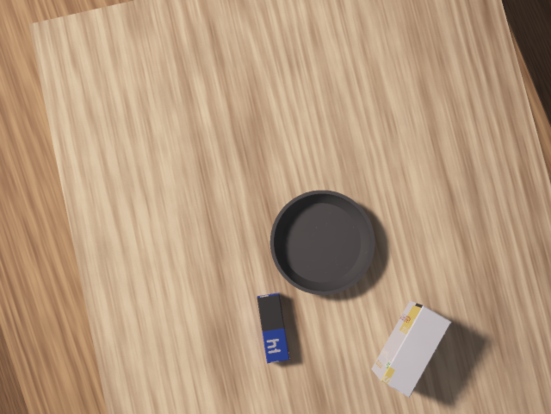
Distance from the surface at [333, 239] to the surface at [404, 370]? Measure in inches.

4.9

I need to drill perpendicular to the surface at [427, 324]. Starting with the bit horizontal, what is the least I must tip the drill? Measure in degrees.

90

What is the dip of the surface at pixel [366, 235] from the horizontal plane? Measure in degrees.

62

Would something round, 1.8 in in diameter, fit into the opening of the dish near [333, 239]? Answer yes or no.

yes

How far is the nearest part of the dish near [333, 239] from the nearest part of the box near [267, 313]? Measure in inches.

0.5

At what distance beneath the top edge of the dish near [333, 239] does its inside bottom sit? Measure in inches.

0.5

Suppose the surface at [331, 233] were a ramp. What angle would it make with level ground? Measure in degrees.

0

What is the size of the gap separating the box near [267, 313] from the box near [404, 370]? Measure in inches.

2.8

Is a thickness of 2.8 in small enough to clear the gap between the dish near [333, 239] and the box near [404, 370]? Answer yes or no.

no

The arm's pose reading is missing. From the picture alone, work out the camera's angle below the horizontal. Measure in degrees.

85

